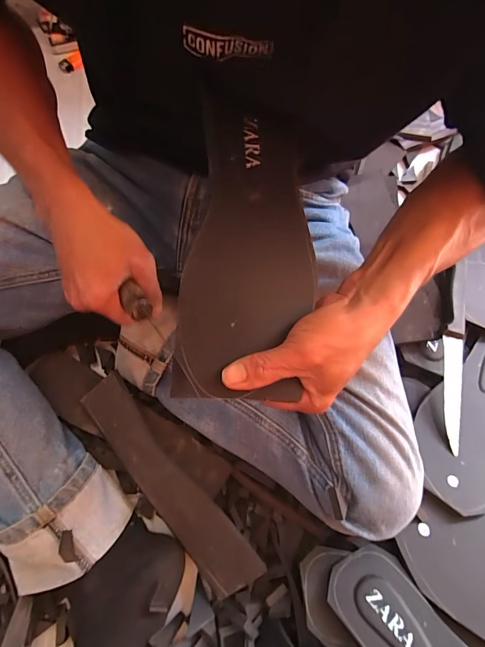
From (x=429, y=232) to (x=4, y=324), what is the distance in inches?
16.12

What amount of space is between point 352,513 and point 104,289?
0.947 ft

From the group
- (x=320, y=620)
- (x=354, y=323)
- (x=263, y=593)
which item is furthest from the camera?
(x=263, y=593)

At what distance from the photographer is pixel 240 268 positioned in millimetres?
264

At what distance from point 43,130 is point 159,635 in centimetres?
46.9

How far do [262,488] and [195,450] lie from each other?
87 millimetres

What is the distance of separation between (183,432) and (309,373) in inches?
9.03

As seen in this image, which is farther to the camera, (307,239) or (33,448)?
(33,448)

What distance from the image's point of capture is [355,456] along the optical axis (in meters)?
0.32

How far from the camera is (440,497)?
0.37m

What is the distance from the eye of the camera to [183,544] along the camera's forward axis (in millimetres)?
376

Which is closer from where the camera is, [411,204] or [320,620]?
[411,204]

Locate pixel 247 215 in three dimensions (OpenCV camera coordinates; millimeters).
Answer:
(4, -84, 274)

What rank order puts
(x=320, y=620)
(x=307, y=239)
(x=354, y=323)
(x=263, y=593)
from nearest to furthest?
(x=354, y=323) < (x=307, y=239) < (x=320, y=620) < (x=263, y=593)

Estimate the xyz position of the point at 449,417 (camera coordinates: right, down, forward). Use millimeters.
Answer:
(239, 109, 409)

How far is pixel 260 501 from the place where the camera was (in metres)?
0.40

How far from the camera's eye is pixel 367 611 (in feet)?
1.05

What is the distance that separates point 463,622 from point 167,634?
10.66 inches

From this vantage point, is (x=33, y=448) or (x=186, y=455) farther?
(x=186, y=455)

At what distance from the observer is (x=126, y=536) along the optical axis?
1.213ft

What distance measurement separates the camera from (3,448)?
1.115 ft

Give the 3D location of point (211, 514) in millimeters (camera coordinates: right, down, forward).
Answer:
(-33, 202, 373)

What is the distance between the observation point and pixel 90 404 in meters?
0.40
